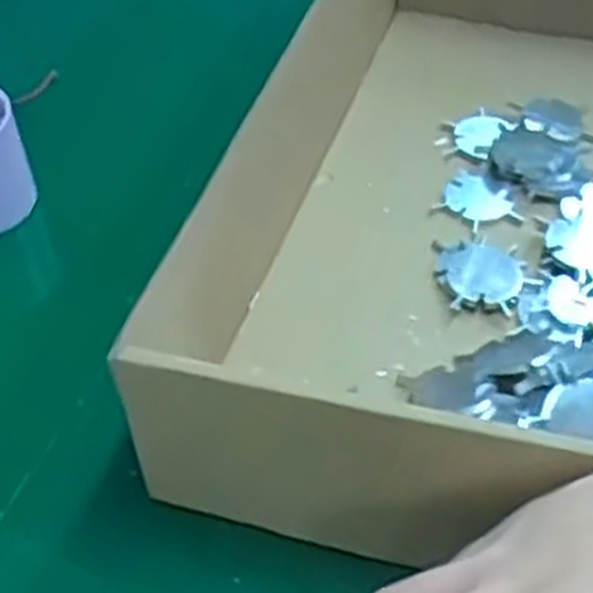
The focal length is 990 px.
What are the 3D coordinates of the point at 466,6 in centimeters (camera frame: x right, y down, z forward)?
(9.6, -16.4, 55.9)

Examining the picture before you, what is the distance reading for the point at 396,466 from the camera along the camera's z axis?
0.994 feet

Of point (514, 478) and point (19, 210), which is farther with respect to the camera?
point (19, 210)

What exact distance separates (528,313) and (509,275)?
0.021 metres

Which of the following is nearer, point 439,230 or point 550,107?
point 439,230

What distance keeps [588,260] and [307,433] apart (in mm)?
179

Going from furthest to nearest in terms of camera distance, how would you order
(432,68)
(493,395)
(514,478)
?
(432,68) → (493,395) → (514,478)

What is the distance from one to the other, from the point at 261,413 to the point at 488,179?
0.223 metres

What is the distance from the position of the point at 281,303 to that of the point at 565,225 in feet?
0.480

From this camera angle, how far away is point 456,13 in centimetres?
56.5

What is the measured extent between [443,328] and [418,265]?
0.042 m

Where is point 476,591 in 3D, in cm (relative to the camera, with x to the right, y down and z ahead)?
(4.7, 7.7, 25.4)

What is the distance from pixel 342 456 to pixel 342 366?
173 mm

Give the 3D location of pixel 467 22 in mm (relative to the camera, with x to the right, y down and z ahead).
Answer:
(98, -157, 564)

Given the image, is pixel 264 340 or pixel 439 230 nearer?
pixel 439 230

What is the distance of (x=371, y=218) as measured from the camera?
470 mm

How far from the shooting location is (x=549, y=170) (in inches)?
18.20

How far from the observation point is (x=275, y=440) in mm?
313

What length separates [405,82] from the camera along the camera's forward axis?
51.7 centimetres

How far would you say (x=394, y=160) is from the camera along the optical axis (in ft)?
1.591

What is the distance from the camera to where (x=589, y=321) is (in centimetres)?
40.2

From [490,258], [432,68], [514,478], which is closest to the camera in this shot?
[514,478]

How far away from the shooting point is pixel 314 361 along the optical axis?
1.606 feet
